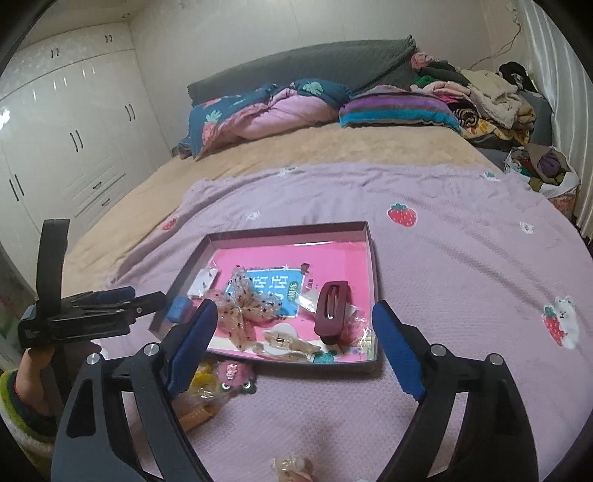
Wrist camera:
the maroon hair clip measured width (mm) = 33
nearest to cam (the maroon hair clip|the shallow box tray) = maroon hair clip
the beige tulle bow at (246, 307) → the maroon hair clip at (331, 305) length (mm) = 113
